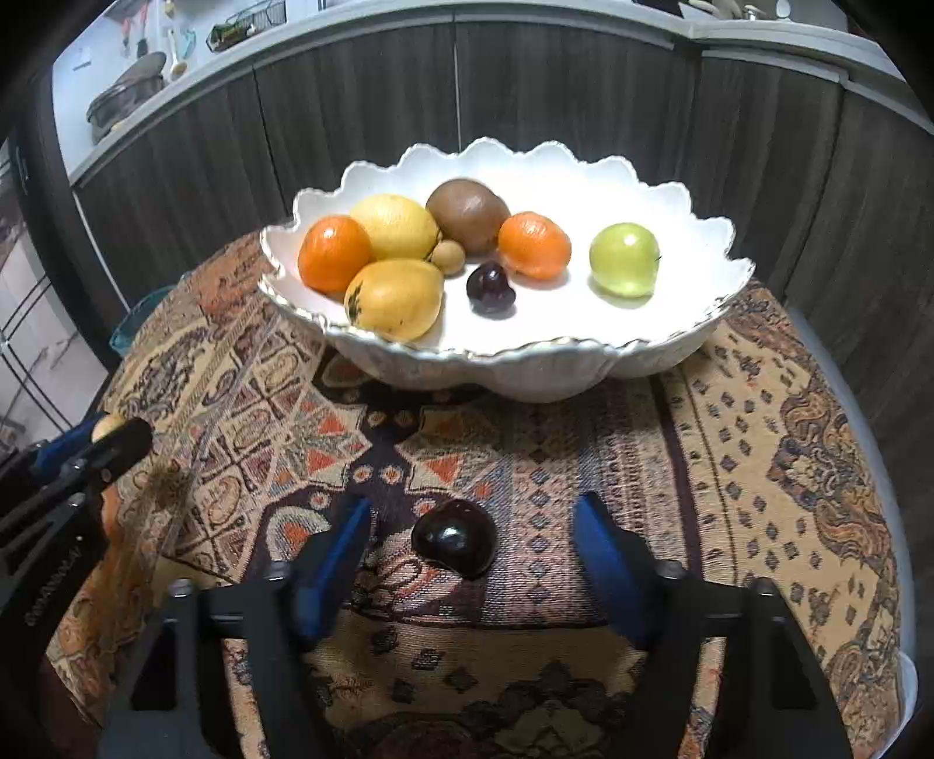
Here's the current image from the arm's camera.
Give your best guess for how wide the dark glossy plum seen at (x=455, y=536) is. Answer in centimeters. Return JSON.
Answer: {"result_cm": 2.8}
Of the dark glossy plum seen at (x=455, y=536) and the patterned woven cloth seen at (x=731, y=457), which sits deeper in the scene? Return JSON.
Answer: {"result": "patterned woven cloth"}
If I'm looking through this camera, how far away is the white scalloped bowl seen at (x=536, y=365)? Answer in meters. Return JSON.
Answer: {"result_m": 0.104}
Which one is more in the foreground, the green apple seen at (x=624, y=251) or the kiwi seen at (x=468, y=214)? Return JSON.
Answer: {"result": "green apple"}
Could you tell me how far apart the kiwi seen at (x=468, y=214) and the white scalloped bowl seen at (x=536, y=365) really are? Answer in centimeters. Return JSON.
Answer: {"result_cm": 15.6}
